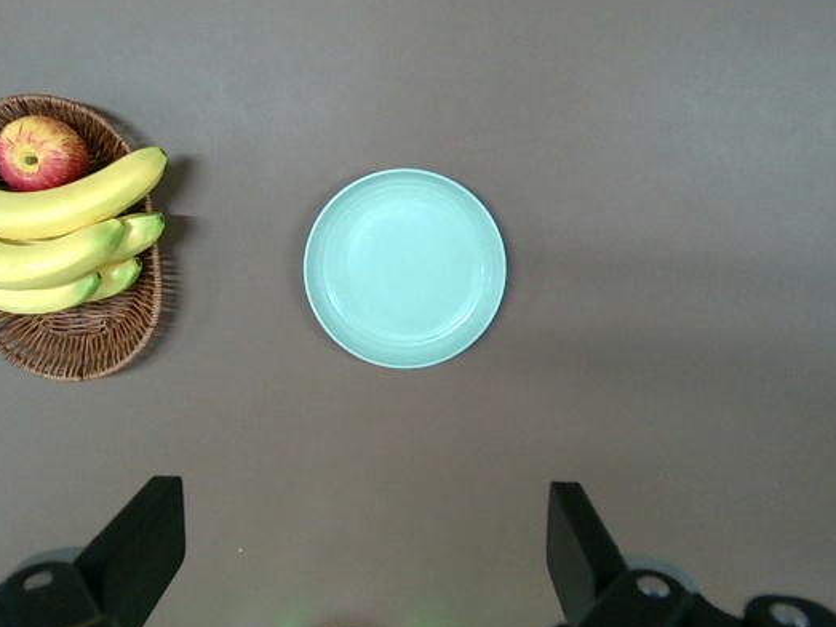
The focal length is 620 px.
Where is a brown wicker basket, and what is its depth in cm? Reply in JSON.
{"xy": [75, 343], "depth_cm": 63.9}
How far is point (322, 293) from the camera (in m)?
0.62
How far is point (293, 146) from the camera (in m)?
0.61
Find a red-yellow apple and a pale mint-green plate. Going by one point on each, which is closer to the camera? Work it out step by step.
Red-yellow apple: at (39, 152), depth ≈ 54.4 cm
Pale mint-green plate: at (405, 271), depth ≈ 63.0 cm
Comparison: 54.4 < 63.0
Closer to the camera: red-yellow apple
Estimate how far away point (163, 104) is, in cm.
60.4
